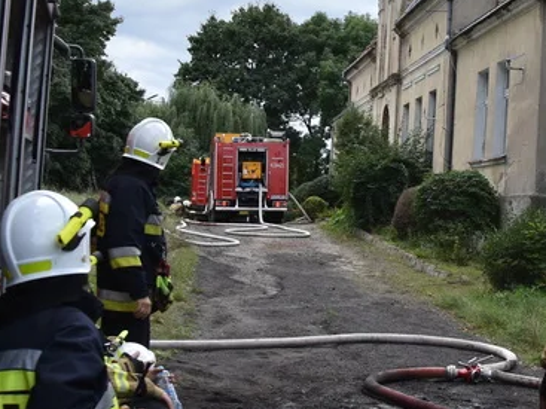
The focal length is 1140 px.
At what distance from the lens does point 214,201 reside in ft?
112

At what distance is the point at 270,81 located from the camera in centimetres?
6866

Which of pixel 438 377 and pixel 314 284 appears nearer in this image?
pixel 438 377

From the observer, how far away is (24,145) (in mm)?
5841

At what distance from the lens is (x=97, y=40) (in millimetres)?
40970

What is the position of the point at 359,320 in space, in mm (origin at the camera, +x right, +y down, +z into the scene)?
(942, 1251, 12451)

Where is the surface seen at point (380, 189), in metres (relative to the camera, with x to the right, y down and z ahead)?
(2.53, -0.34, 26.95)

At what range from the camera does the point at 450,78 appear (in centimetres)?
2657

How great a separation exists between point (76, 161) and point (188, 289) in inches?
809

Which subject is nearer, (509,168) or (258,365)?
(258,365)

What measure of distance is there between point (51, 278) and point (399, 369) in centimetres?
603

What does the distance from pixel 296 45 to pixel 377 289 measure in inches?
2097

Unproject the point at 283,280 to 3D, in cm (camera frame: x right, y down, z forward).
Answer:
(17, 110, 1691)

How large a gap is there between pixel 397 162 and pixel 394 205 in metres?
1.32

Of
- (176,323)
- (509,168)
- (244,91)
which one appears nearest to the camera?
(176,323)

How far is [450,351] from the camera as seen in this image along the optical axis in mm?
10443

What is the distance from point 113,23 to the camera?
42.7 m

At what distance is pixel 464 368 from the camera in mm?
8728

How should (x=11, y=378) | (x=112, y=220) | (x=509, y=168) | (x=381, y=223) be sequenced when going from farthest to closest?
(x=381, y=223)
(x=509, y=168)
(x=112, y=220)
(x=11, y=378)

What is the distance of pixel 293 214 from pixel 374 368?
2813 cm

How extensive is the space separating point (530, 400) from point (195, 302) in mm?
6278

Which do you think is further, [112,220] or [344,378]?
[344,378]

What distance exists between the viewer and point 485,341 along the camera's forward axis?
36.9ft
